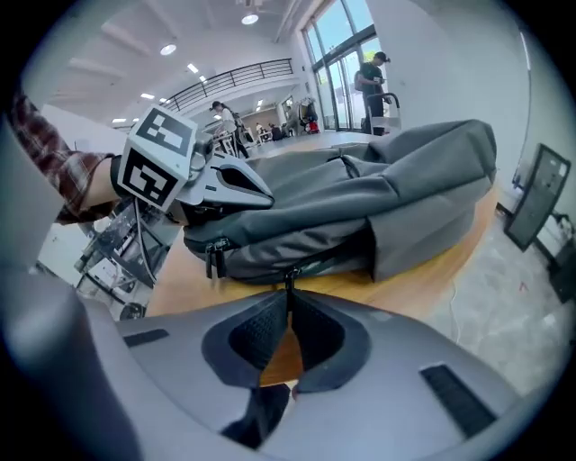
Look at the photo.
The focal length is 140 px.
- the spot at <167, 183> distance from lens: 10.2 cm
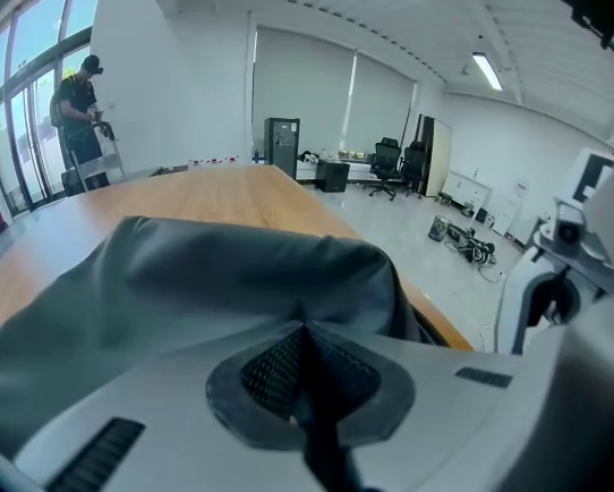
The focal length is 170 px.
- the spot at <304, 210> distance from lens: 34.8 cm
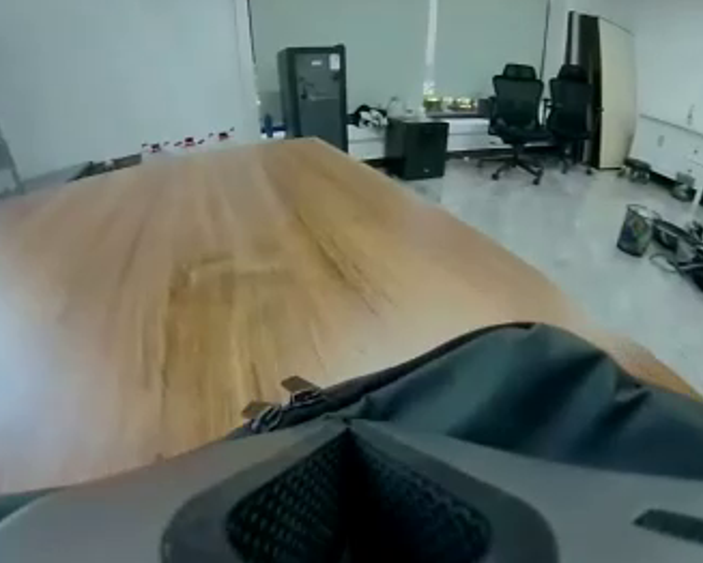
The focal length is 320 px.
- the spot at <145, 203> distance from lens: 37.2 cm
